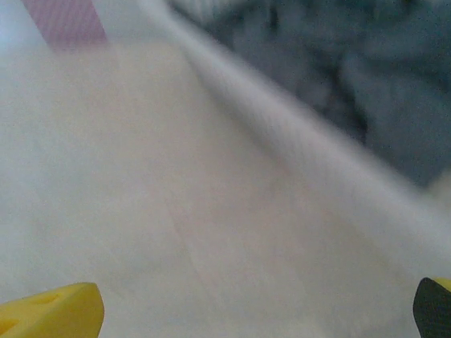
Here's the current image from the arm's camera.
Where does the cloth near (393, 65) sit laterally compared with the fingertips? Right: 12.1 cm
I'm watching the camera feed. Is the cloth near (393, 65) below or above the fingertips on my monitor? Above
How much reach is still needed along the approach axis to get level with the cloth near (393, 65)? 22.4 cm
